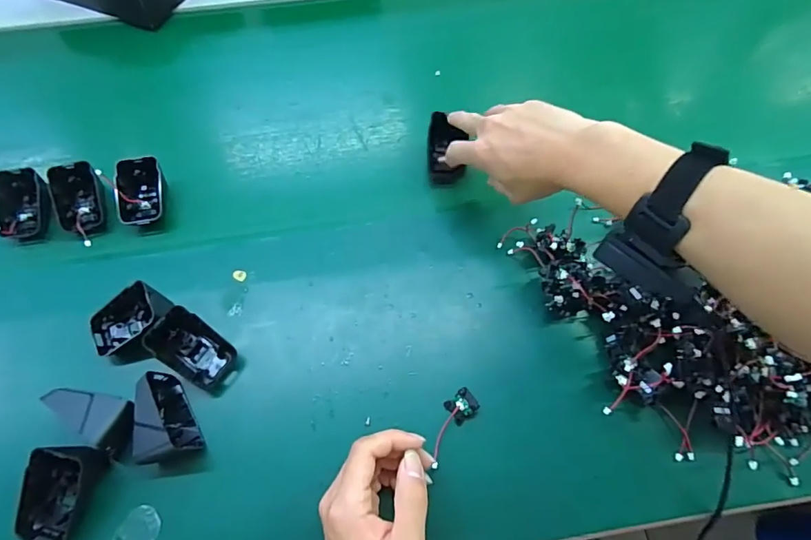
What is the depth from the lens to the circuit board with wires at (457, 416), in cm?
37.4
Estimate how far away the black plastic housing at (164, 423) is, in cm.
36.4
